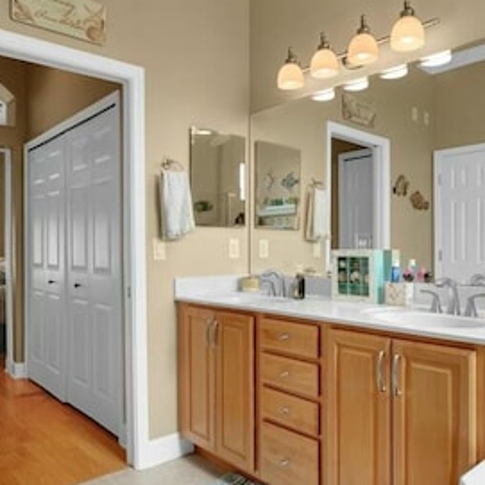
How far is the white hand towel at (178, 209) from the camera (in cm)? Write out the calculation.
Edge pixels: (172, 168), (178, 239)
Physical span: about 39.9 cm
Span in pixels = sqrt((178 - 172)^2 + (239 - 168)^2) = 71 px
Focal length: about 460 px
Distance = focal length * physical span / span in pixels = 460 * 39.9 / 71 = 258.5 cm
